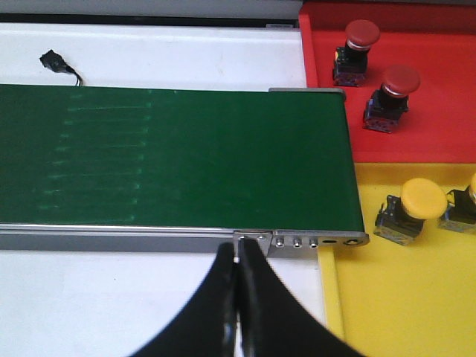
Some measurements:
Would the yellow button at (424, 200) be close enough for the gripper fingertips to reach if they can move at most 20 cm in a straight line?
a. Yes
b. No

b

Quick question: does the yellow tray at (402, 301) need to move left to line up with the motionless gripper?
a. Yes
b. No

a

Does the red button at (362, 33) fall outside a 20 cm radius around the gripper's fingertips?
a. No
b. Yes

b

Does the yellow button at (424, 200) need to move down or up in the image so that it reaches the yellow tray at (402, 301)?
a. down
b. up

a

Is it true that advancing the gripper 7.5 cm would make its fingertips overshoot the yellow tray at (402, 301)?
a. No
b. Yes

a

